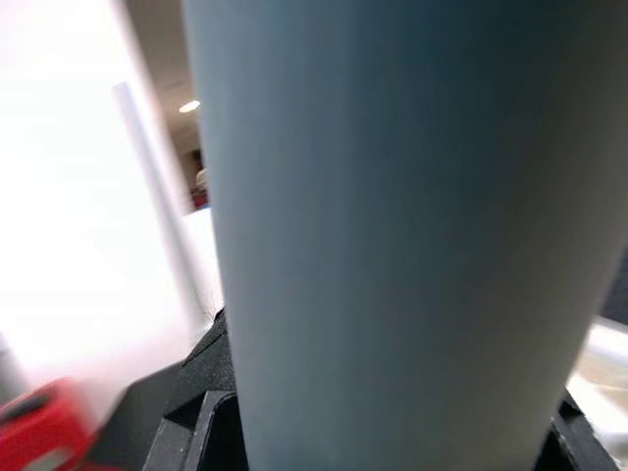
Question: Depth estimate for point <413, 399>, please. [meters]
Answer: roughly 0.051 meters

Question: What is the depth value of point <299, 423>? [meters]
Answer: roughly 0.058 meters

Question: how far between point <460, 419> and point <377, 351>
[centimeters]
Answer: roughly 1.7 centimeters

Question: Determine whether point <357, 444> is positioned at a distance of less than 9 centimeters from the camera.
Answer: yes

